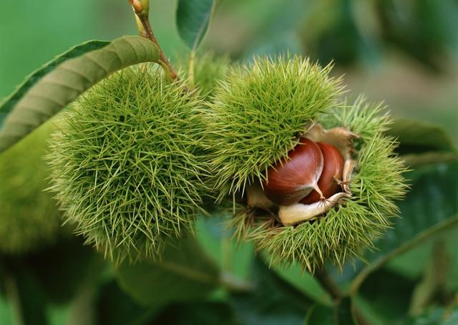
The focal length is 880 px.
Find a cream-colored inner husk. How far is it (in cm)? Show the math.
Position in the image: (321, 205)
Edge pixels: (278, 217), (356, 135)
Size in the image = sqrt((356 - 278)^2 + (217 - 135)^2) = 113 px
Physical size: about 4.2 cm
Distance from the camera = focal length * physical size / size in the image = 880 * 4.2 / 113 = 32.7 cm
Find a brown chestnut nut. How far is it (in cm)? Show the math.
Position in the image: (295, 174)
Edge pixels: (273, 201), (318, 147)
Size in the image = sqrt((318 - 273)^2 + (201 - 147)^2) = 70 px
Physical size: about 2.6 cm
Distance from the camera = focal length * physical size / size in the image = 880 * 2.6 / 70 = 32.7 cm
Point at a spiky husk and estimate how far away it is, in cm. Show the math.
Position in the image: (130, 162)
Edge pixels: (117, 261), (144, 65)
Size in the image = sqrt((144 - 117)^2 + (261 - 65)^2) = 198 px
Physical size: about 7.0 cm
Distance from the camera = focal length * physical size / size in the image = 880 * 7.0 / 198 = 31.1 cm
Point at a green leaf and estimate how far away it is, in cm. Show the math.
Position in the image: (171, 275)
Edge pixels: (120, 285), (217, 266)
Size in the image = sqrt((217 - 120)^2 + (285 - 266)^2) = 99 px
Physical size: about 4.6 cm
Distance from the camera = focal length * physical size / size in the image = 880 * 4.6 / 99 = 40.9 cm
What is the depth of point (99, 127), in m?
0.307
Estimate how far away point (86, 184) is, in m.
0.314
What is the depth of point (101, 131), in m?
0.309
